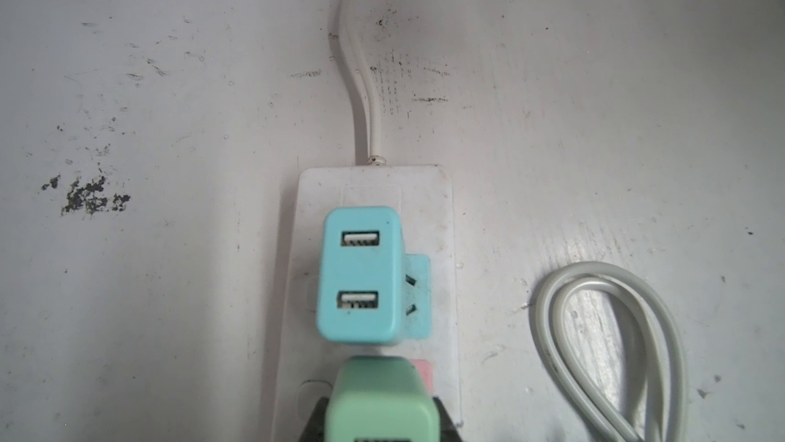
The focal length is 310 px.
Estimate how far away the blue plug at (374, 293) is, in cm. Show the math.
Physical size: about 4.0 cm
Opposite edges: (374, 207), (374, 344)
Size in pixels = 344 - 207 = 137 px
Distance from the camera = focal length * physical size / size in pixels = 310 * 4.0 / 137 = 9.1 cm
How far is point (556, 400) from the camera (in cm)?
14.6
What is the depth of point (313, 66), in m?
0.212
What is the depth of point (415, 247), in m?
0.141
